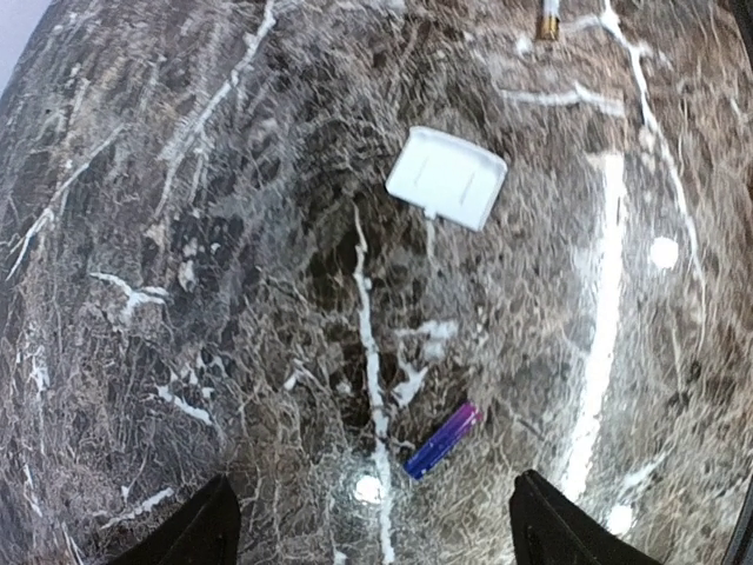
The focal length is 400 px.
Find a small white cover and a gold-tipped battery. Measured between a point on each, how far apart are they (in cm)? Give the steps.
Small white cover: at (442, 173), depth ≈ 18.3 cm
Gold-tipped battery: at (547, 22), depth ≈ 17.8 cm
Offset in the image plane ≈ 11.5 cm
Depth offset = 18.3 - 17.8 = 0.5 cm
Distance = sqrt(offset in the image plane^2 + depth offset^2) = sqrt(11.5^2 + 0.5^2) = 11.5 cm
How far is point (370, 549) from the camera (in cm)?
16.8
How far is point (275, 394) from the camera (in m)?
0.187
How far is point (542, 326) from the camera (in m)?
0.168
